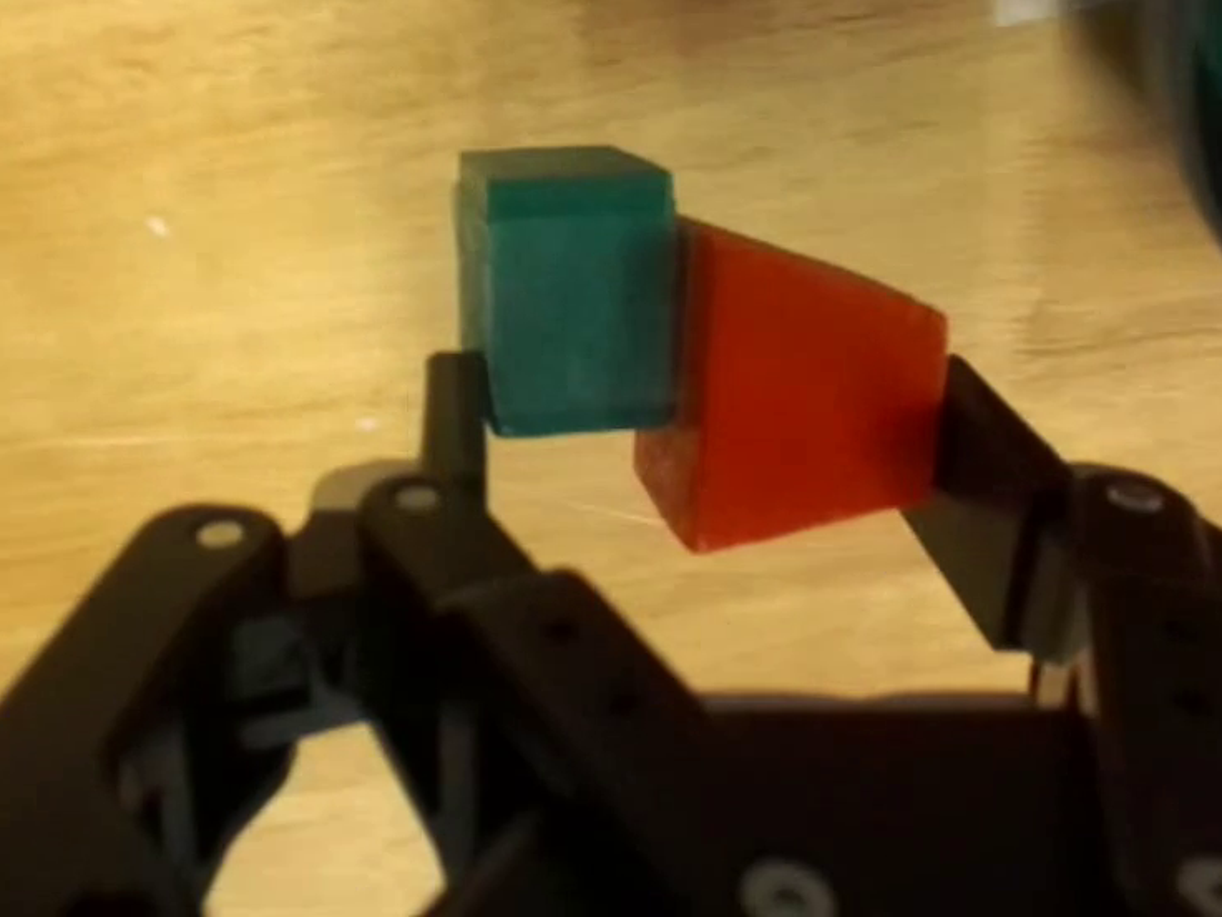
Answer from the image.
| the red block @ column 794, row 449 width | 3.3cm |
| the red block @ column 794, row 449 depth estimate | 15.4cm |
